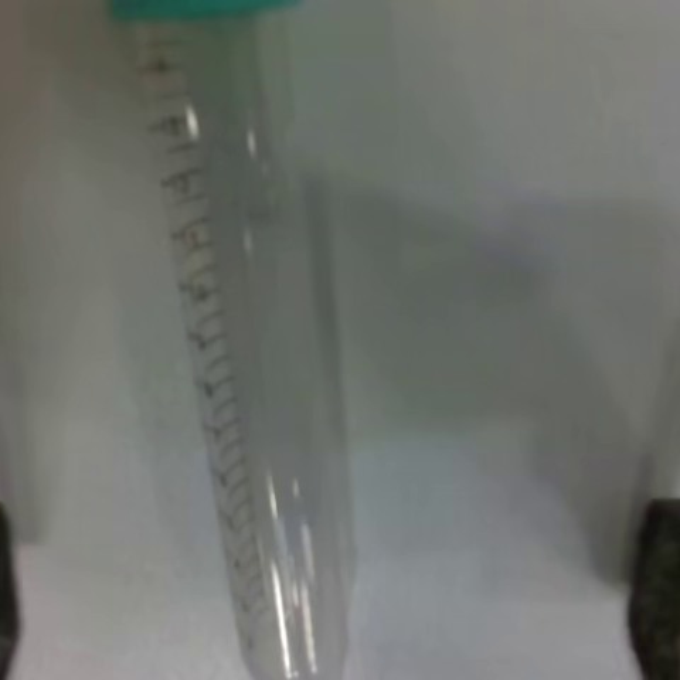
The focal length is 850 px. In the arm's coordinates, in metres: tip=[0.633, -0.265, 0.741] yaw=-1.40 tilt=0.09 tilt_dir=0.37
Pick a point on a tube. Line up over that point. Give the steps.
Tube: pixel (254, 398)
Spot straight below the gripper: (323, 541)
Error right in the picture ≈ -0.009 m
Error up in the picture ≈ 0.022 m
Picture right, in the arm's axes = (cos(yaw), sin(yaw)) = (cos(-1.40), sin(-1.40)) = (0.170, -0.985)
Picture up, in the arm's axes = (-sin(yaw), cos(yaw)) = (0.985, 0.170)
Move = error right × picture right + error up × picture up = -0.009 × (0.170, -0.985) + 0.022 × (0.985, 0.170) = (0.020, 0.013) m
New position = tip + move = (0.633, -0.265) + (0.020, 0.013) = (0.653, -0.252) m
Length of the move = √(0.020² + 0.013²) = 0.024 m
Lined up before moving (within 0.02 m)? 0.024 ≥ 0.02, so no
